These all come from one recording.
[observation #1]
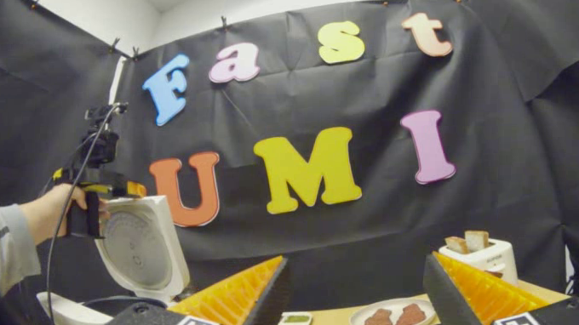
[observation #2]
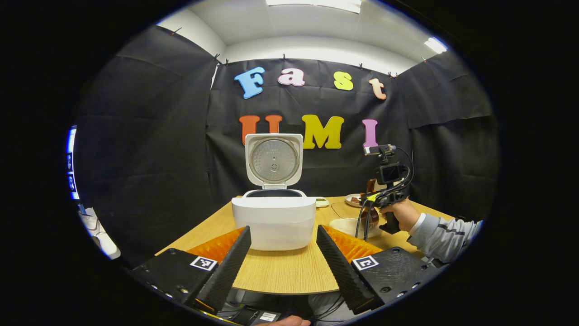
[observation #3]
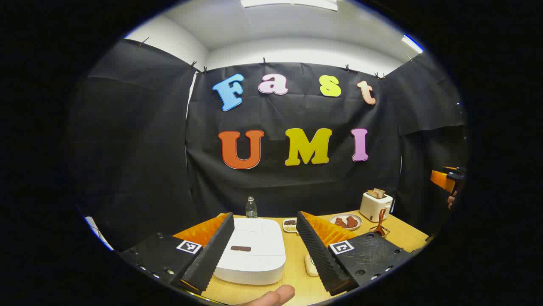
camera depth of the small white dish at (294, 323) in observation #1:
60.9cm
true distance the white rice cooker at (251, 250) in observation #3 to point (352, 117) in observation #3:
115.9cm
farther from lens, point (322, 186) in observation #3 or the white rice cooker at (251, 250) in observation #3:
point (322, 186) in observation #3
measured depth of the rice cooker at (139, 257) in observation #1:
49.3cm
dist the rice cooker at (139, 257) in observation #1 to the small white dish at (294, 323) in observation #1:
42.3cm
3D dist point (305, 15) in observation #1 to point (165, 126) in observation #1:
86.5cm
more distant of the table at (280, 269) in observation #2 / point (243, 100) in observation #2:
point (243, 100) in observation #2
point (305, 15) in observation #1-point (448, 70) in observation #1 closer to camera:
point (448, 70) in observation #1
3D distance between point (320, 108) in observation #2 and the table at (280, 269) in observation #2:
116.6cm
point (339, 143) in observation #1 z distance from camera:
99.8cm
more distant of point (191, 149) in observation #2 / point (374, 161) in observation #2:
point (374, 161) in observation #2
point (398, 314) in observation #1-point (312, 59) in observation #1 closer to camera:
point (398, 314) in observation #1
